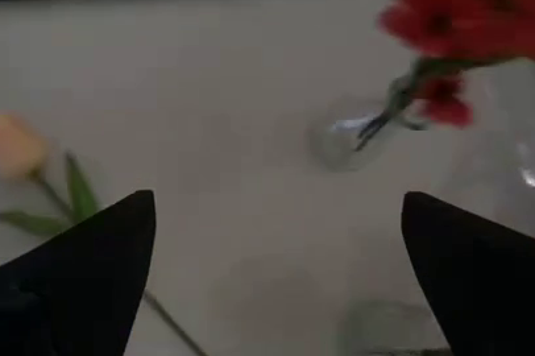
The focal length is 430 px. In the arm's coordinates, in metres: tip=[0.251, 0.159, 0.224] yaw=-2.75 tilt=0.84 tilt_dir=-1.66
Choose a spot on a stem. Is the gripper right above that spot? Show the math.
Stem: pixel (37, 177)
Going straight down, the gripper lands at: (112, 273)
Offset right in the image: about -0.058 m
Offset up in the image: about 0.063 m
Image right, in the arm's axes = (cos(yaw), sin(yaw)) = (cos(-2.75), sin(-2.75)) = (-0.924, -0.382)
Image up, in the arm's axes = (-sin(yaw), cos(yaw)) = (0.382, -0.924)
Move = offset right * image right + offset up * image up = -0.058 * (-0.924, -0.382) + 0.063 * (0.382, -0.924) = (0.078, -0.036) m
New position = tip + move = (0.251, 0.159) + (0.078, -0.036) = (0.329, 0.123) m
Length of the move = sqrt(0.078^2 + (-0.036)^2) = 0.086 m
Lined up (within 0.02 m)? 0.086 >= 0.02, so no
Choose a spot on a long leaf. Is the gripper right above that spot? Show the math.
Long leaf: pixel (84, 203)
Going straight down, the gripper lands at: (112, 273)
Offset right in the image: about -0.025 m
Offset up in the image: about 0.047 m
Image right, in the arm's axes = (cos(yaw), sin(yaw)) = (cos(-2.75), sin(-2.75)) = (-0.924, -0.382)
Image up, in the arm's axes = (-sin(yaw), cos(yaw)) = (0.382, -0.924)
Move = offset right * image right + offset up * image up = -0.025 * (-0.924, -0.382) + 0.047 * (0.382, -0.924) = (0.041, -0.034) m
New position = tip + move = (0.251, 0.159) + (0.041, -0.034) = (0.292, 0.125) m
Length of the move = sqrt(0.041^2 + (-0.034)^2) = 0.053 m
Lined up (within 0.02 m)? 0.053 >= 0.02, so no
